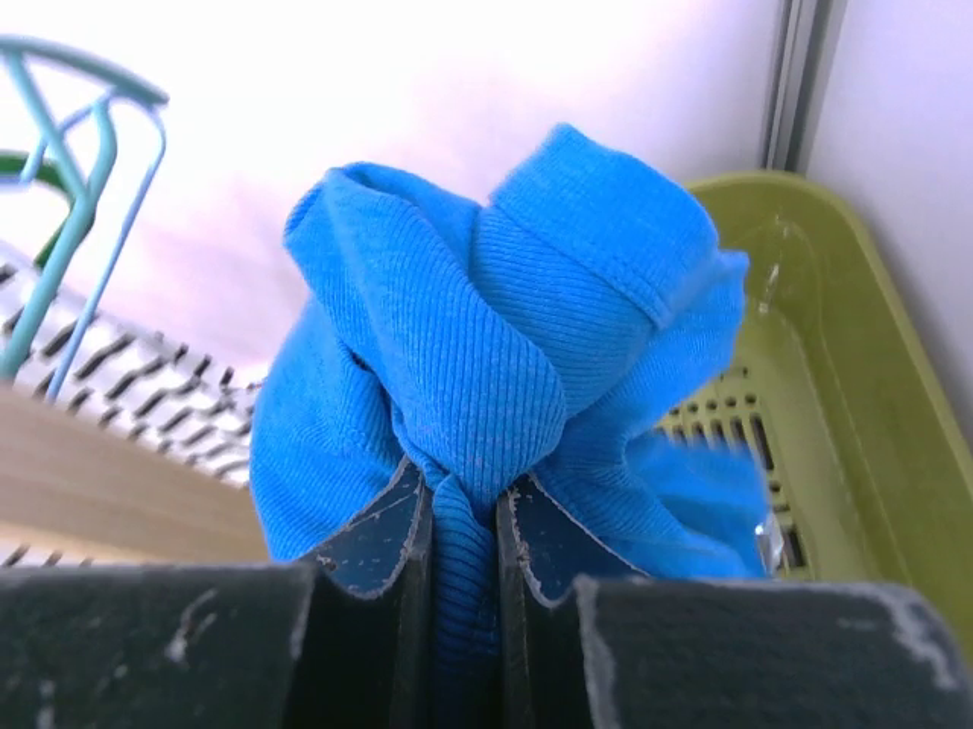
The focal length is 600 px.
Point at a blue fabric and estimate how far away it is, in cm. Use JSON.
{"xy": [427, 304], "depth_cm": 11.8}
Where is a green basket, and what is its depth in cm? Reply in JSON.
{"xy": [832, 395], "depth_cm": 46.2}
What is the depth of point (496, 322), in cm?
11.3
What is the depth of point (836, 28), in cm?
37.2
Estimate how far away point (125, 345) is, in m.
0.30
